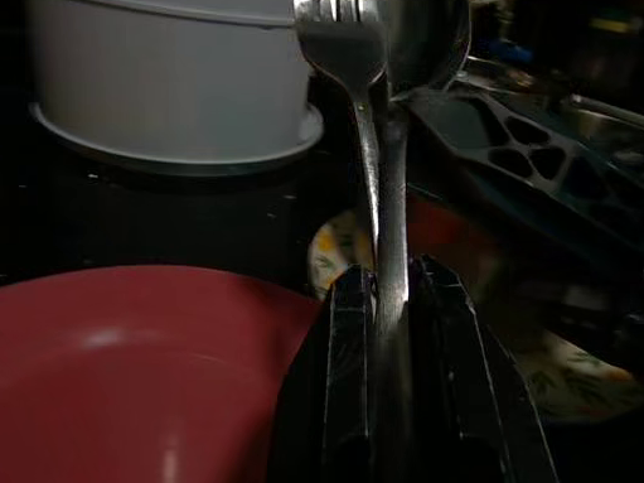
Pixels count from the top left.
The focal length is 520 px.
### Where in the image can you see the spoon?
(430,10)

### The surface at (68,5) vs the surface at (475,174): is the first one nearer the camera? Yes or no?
no

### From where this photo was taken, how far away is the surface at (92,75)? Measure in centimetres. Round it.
33cm

